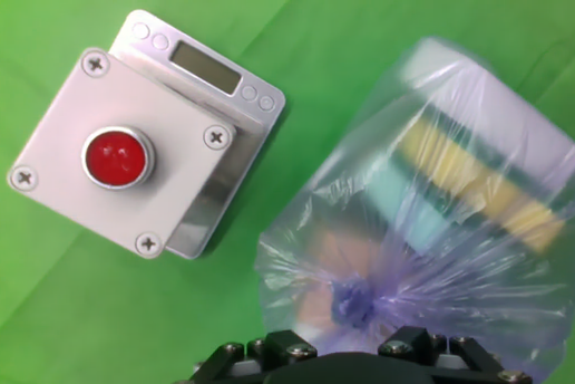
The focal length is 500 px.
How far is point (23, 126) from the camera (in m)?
0.312
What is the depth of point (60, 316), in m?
0.334
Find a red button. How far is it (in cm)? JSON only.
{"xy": [116, 155], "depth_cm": 21.9}
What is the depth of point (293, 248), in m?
0.278
